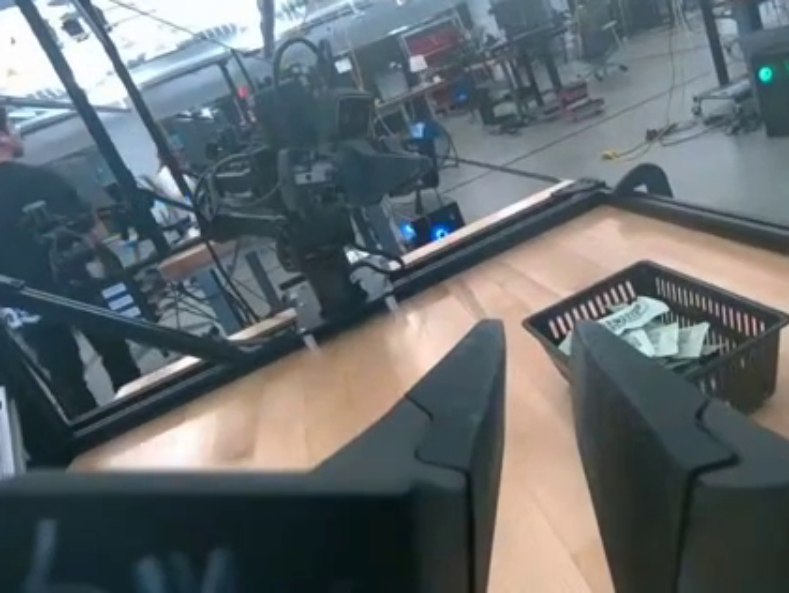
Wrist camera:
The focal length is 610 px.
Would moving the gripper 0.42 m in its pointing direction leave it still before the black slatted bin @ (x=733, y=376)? No
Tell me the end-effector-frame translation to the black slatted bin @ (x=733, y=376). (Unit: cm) 12.9 cm right, then 12.6 cm down, then 19.9 cm forward
